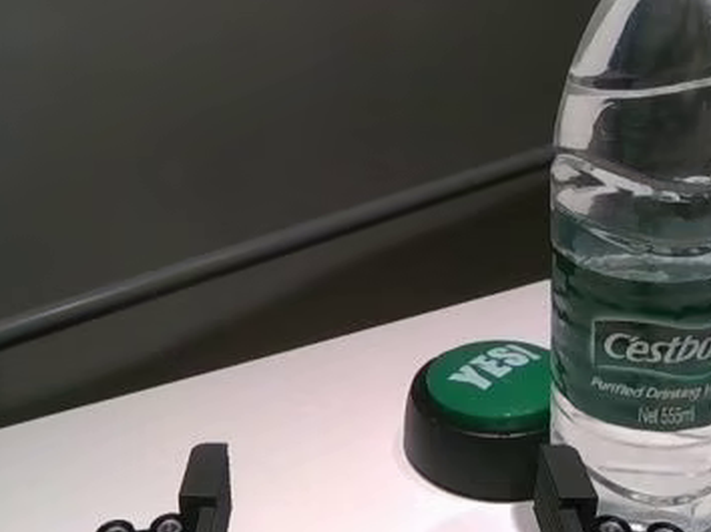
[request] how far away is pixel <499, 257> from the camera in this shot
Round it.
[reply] 110 cm
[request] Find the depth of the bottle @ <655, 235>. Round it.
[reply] 22 cm
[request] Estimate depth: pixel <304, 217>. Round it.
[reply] 93 cm
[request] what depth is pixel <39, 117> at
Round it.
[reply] 75 cm
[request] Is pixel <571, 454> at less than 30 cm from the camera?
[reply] yes
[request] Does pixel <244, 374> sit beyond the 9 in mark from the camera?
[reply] yes
